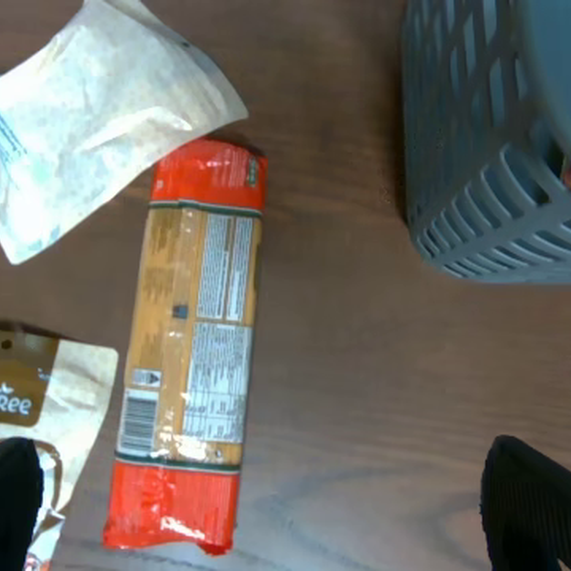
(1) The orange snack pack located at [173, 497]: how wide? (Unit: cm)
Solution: roughly 8.5 cm
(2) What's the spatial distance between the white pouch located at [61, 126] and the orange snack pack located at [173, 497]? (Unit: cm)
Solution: roughly 27.3 cm
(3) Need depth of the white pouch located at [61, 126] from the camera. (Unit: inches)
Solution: roughly 14.7 in
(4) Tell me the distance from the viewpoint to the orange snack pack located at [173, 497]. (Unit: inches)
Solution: roughly 13.5 in
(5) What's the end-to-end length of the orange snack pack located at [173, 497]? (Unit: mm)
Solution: roughly 278 mm
